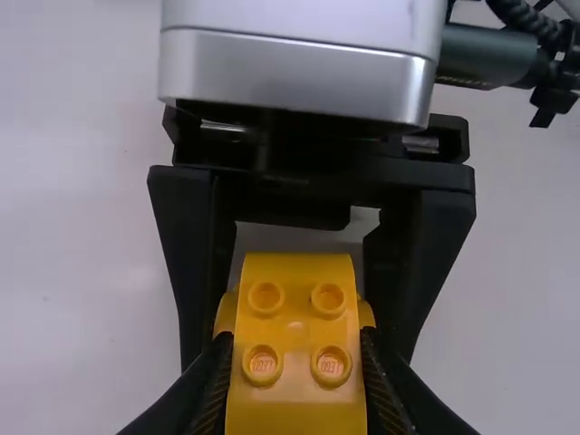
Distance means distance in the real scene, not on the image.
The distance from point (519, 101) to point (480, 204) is 12.3cm.
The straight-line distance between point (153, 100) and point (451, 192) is 20.9cm.
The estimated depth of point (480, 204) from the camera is 20.3cm.
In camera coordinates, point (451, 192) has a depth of 10.2cm.
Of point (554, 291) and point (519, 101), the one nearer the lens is point (554, 291).
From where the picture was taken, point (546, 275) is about 17.8cm away.
